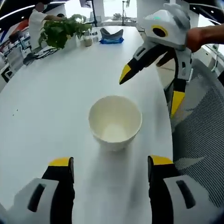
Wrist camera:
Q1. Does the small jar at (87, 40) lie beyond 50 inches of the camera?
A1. No

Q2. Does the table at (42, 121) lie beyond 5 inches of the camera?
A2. Yes

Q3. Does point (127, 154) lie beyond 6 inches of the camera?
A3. Yes

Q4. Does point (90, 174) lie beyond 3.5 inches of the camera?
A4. Yes

